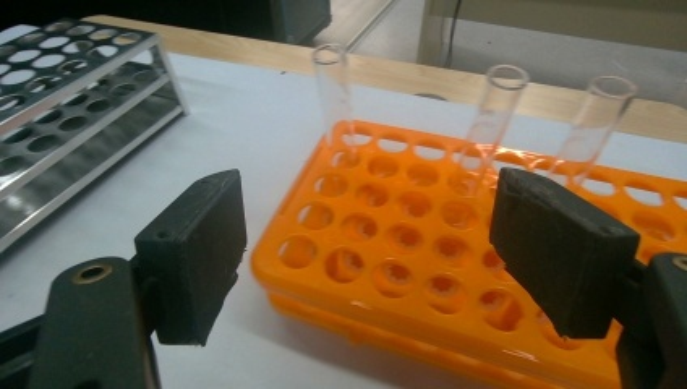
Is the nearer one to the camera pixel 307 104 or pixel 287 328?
pixel 287 328

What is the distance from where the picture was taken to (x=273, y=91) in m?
0.348

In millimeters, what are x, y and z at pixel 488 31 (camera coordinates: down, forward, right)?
(-967, 2084, 865)

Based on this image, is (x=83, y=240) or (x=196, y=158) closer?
(x=83, y=240)

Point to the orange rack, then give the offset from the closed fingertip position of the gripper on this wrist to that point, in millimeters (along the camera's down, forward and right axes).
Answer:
(389,235), offset (13, 56, 13)

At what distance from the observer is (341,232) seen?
0.556 ft

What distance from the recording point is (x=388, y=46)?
1943 millimetres

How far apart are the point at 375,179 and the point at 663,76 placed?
2.213 metres

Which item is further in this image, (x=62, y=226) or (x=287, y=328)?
(x=62, y=226)

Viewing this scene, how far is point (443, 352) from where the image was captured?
0.496ft

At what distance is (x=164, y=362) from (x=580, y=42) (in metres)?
2.469

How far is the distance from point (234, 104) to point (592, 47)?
7.485 ft

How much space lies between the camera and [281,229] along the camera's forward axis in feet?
0.564

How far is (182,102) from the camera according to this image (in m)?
0.313

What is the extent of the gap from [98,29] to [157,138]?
0.305 feet

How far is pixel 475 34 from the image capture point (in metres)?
2.050

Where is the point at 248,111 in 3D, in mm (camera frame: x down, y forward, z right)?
(-77, 325, -87)

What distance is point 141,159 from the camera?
0.924 feet
